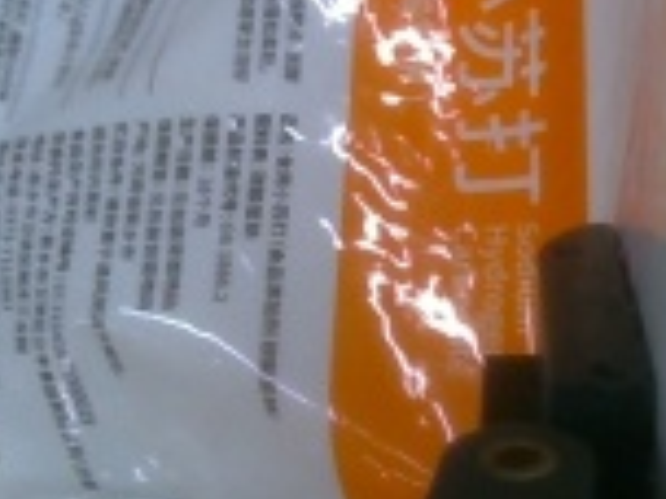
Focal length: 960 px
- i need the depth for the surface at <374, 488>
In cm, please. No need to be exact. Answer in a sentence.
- The range from the camera to the surface at <374, 488> is 14 cm.
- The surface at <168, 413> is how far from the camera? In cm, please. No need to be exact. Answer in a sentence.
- The distance between the camera and the surface at <168, 413> comes out to 16 cm.
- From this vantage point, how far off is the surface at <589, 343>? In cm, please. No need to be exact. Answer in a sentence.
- Looking through the camera, the surface at <589, 343> is about 9 cm away.
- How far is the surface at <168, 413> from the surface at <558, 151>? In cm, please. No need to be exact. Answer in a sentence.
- The surface at <558, 151> lies at a distance from the surface at <168, 413> of about 8 cm.
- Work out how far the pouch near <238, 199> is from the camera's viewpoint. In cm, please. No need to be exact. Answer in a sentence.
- Relative to the camera, the pouch near <238, 199> sits at a depth of 16 cm.
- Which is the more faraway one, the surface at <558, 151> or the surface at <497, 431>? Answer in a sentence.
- In this photo, of the surface at <558, 151> and the surface at <497, 431>, the more distant one is the surface at <558, 151>.
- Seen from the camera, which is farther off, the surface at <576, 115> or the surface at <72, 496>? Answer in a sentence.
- For the surface at <576, 115> versus the surface at <72, 496>, the deeper object is the surface at <72, 496>.
